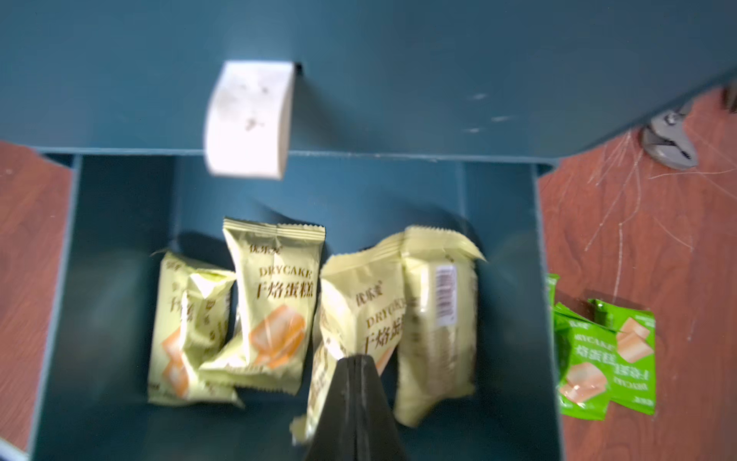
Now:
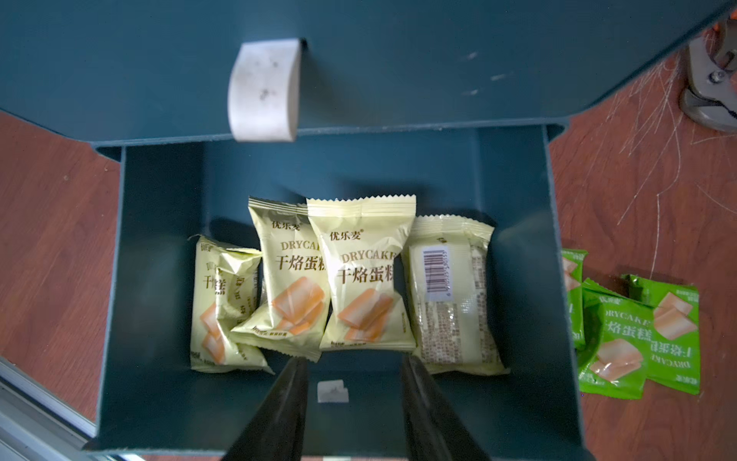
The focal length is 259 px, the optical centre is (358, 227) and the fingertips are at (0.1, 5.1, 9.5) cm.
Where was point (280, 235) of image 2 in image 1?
[258, 260]
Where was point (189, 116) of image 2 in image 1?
[157, 129]
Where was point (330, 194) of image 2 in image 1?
[313, 214]
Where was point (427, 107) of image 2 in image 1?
[424, 140]
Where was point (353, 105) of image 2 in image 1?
[347, 131]
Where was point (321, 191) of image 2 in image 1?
[303, 210]
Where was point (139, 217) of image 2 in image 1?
[94, 231]
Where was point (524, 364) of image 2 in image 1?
[505, 388]
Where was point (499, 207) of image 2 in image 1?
[485, 236]
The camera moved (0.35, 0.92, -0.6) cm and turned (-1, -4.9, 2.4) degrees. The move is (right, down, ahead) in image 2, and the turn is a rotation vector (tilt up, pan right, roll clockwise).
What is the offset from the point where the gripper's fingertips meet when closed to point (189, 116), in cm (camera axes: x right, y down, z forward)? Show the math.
Same point in image 1: (157, 129)
Lens distortion: small
Corrected for the turn = (157, 129) rotated by (1, 4.9, -2.4) degrees = (186, 137)
Shift in y = 137 − 116 = 21 px
Pixels from centre = 137 − 227 = -90 px
Depth = (focal length × move down − pixels from centre × move ahead) / shift = (259 × 0.92 − (-90) × (-0.6)) / 21 = (238.28 − 54) / 21 = 184.28 / 21 = 8.8 cm
Right of the camera ≈ -5.7 cm
Down from the camera ≈ -3.5 cm
Offset = (right, down, depth) − fingertips = (-5.7, -3.5, 8.8) − (0.1, 5.1, 9.5) = (-5.8, -8.6, -0.7) cm
Is that point where the fingertips would close? no
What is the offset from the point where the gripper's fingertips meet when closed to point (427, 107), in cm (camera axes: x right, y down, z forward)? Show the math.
Same point in image 1: (424, 140)
Lens distortion: small, but non-square pixels can throw off triangulation
Depth by eye ≈ 8.2 cm
Right of the camera ≈ 2.2 cm
Down from the camera ≈ -3.5 cm
Offset = (right, down, depth) − fingertips = (2.2, -3.5, 8.2) − (0.1, 5.1, 9.5) = (2.1, -8.6, -1.3) cm
Is that point where the fingertips would close? no
